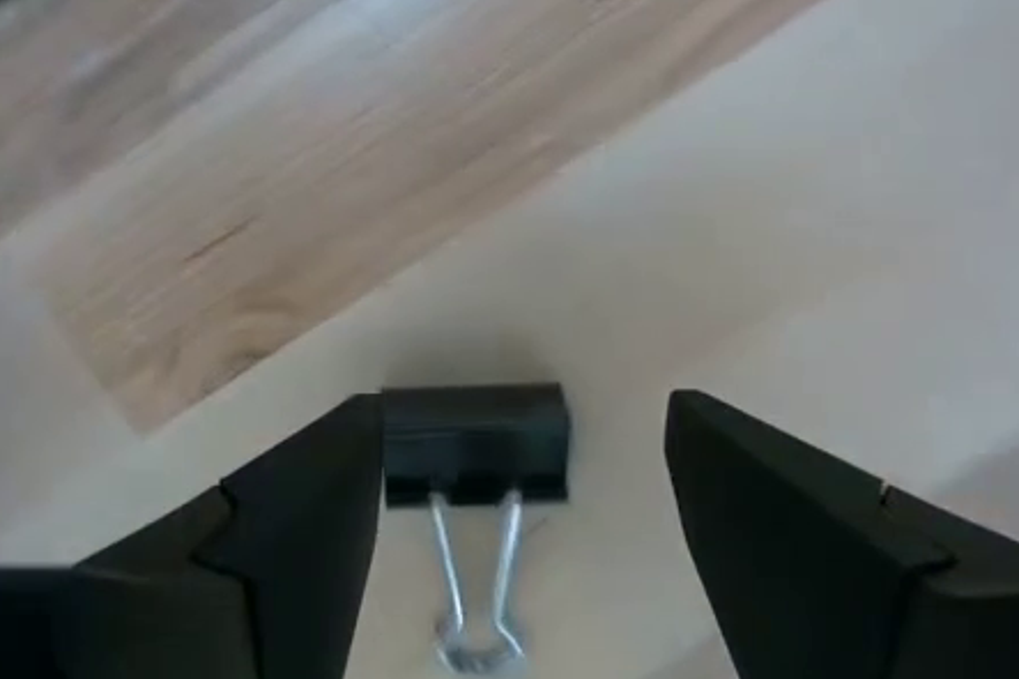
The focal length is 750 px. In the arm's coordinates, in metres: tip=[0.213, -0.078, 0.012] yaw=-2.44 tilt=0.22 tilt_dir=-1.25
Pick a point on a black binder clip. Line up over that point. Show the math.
Black binder clip: at (474, 438)
Going straight down, the gripper lands at: (519, 405)
Gap right in the picture ≈ -0.007 m
Gap up in the picture ≈ -0.006 m
Picture right, in the arm's axes = (cos(yaw), sin(yaw)) = (cos(-2.44), sin(-2.44)) = (-0.764, -0.645)
Picture up, in the arm's axes = (-sin(yaw), cos(yaw)) = (0.645, -0.764)
Move = gap right · picture right + gap up · picture up = -0.007 · (-0.764, -0.645) + (-0.006) · (0.645, -0.764) = (0.001, 0.009) m
Goal = tip + move = (0.213, -0.078) + (0.001, 0.009) = (0.214, -0.069) m
Distance to move = √(0.001² + 0.009²) = 0.009 m
Already lined up (within 0.02 m)? 0.009 < 0.02, so yes
